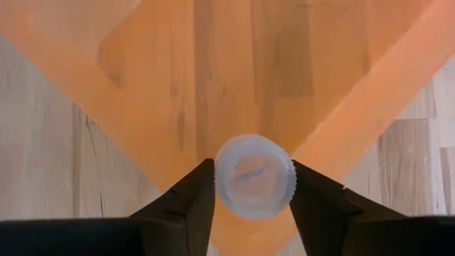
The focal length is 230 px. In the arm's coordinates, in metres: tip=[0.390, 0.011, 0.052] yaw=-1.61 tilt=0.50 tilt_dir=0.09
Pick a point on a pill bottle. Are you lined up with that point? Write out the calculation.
Pill bottle: pixel (253, 176)
Spot straight below the gripper: (253, 167)
Error right in the image ≈ -0.001 m
Error up in the image ≈ -0.003 m
Image right, in the arm's axes = (cos(yaw), sin(yaw)) = (cos(-1.61), sin(-1.61)) = (-0.039, -0.999)
Image up, in the arm's axes = (-sin(yaw), cos(yaw)) = (0.999, -0.039)
Move = error right * image right + error up * image up = -0.001 * (-0.039, -0.999) + (-0.003) * (0.999, -0.039) = (-0.003, 0.001) m
Goal = tip + move = (0.390, 0.011) + (-0.003, 0.001) = (0.387, 0.012) m
Distance to move = sqrt((-0.003)^2 + 0.001^2) = 0.003 m
Lined up (within 0.02 m)? 0.003 < 0.02, so yes
